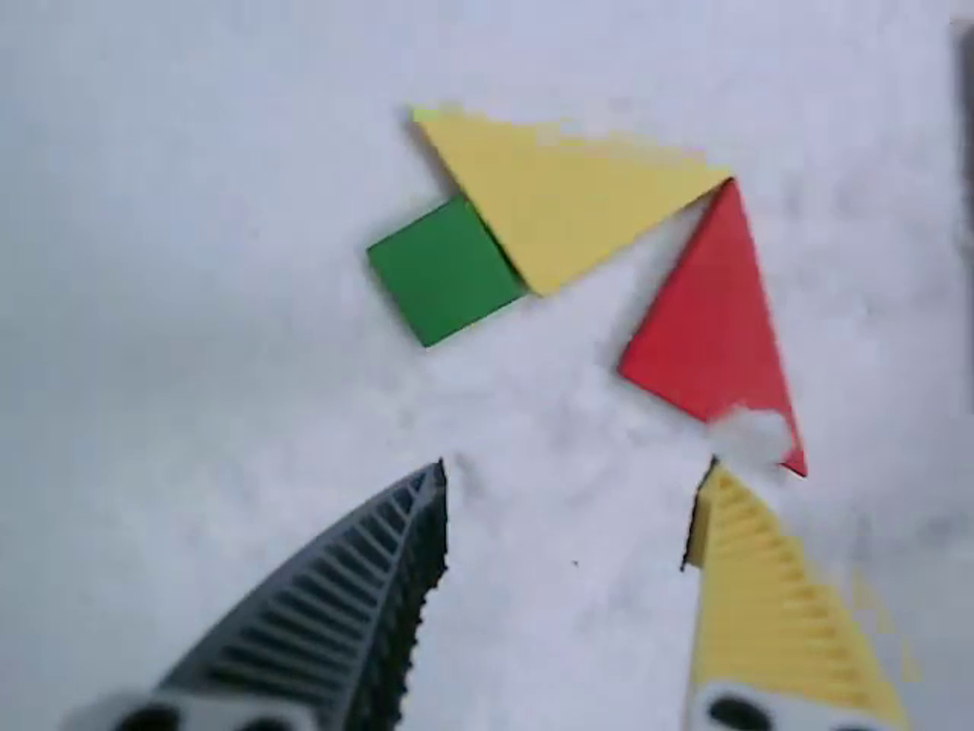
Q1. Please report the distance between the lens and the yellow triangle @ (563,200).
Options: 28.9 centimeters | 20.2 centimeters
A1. 20.2 centimeters

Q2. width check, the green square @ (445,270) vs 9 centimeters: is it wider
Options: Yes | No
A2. No

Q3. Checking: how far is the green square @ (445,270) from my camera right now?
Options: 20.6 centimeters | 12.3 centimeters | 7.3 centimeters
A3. 20.6 centimeters

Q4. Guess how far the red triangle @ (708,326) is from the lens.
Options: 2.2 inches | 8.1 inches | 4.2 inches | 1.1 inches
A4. 8.1 inches

